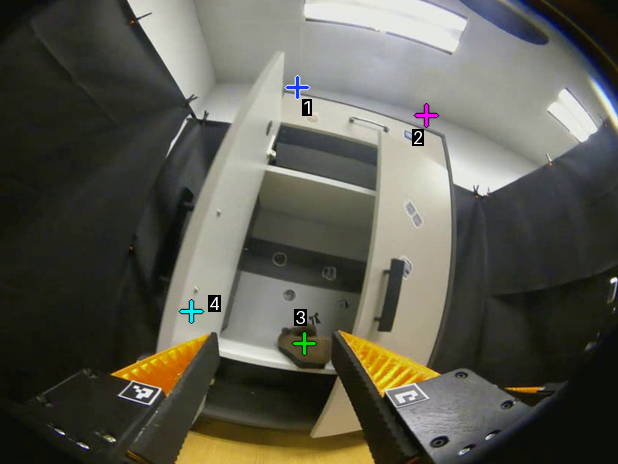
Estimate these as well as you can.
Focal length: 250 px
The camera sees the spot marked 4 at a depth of 19.4 cm.
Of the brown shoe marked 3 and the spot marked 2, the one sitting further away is the spot marked 2.
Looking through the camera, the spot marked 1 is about 201.5 cm away.
